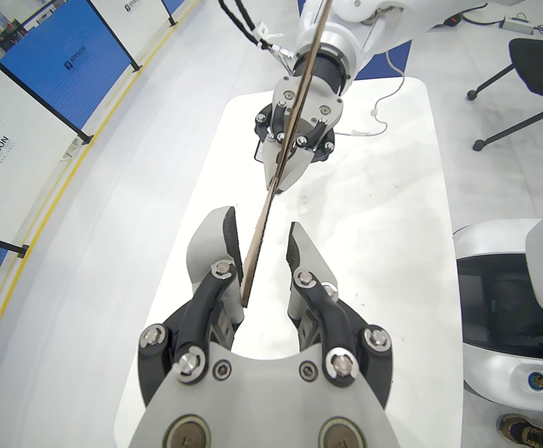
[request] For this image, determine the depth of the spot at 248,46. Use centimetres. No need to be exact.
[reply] About 224 cm
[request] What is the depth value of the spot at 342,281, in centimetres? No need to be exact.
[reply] About 37 cm
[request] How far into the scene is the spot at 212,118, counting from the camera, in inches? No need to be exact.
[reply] About 72 in
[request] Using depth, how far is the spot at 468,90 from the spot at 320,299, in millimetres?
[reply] About 2038 mm
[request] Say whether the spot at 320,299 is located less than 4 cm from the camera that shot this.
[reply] No
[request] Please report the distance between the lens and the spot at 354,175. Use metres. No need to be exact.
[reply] About 0.46 m
